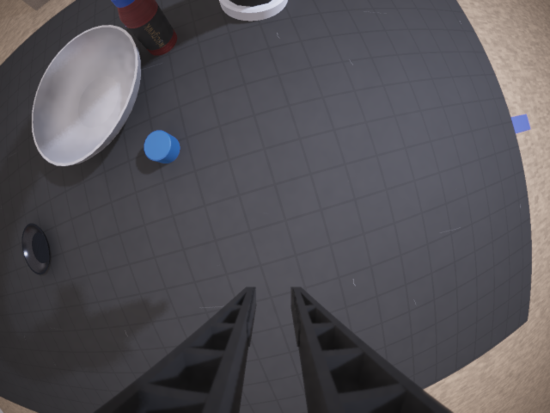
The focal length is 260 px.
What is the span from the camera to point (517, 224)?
0.270 m

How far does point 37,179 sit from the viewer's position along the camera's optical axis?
10.63 inches

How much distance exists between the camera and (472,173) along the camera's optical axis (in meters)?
0.267

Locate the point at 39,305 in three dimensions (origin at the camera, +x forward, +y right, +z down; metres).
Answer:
(0.279, -0.395, 0.167)

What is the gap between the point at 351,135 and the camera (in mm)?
267

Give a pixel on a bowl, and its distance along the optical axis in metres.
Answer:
[86, 95], 0.261 metres

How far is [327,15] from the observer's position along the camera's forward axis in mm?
260

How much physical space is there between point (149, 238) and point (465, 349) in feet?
1.574

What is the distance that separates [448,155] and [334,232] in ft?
0.584

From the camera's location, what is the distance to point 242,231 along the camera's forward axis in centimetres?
27.1

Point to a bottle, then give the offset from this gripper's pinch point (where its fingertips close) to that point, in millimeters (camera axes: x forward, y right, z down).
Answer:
(147, 24), offset (80, -133, -234)

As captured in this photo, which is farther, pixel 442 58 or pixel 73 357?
pixel 73 357

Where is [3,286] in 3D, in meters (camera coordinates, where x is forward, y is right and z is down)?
(0.279, -0.531, 0.155)

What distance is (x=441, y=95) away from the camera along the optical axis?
0.863 feet

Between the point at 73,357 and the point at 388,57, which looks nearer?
the point at 388,57

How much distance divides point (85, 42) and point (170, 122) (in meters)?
0.185

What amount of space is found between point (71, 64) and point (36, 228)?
0.242 m

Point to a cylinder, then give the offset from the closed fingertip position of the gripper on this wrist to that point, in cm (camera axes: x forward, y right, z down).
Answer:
(161,147), offset (12.1, -11.5, -10.4)

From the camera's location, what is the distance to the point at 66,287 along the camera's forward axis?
0.277 meters
